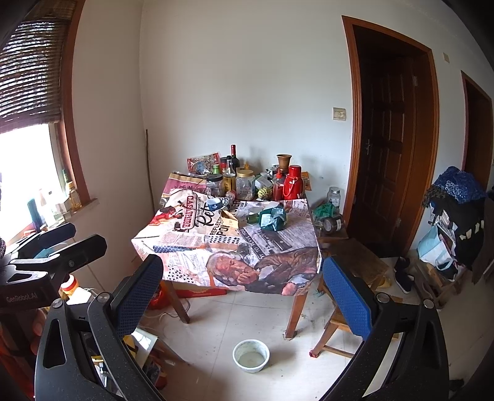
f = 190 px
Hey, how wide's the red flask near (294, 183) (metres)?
roughly 0.098 metres

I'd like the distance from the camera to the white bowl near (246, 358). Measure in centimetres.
roughly 82.6 centimetres

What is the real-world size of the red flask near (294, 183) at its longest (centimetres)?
roughly 17.2 centimetres

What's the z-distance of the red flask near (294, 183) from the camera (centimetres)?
roughly 91.9 centimetres

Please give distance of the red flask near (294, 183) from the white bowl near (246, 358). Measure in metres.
roughly 1.025 metres

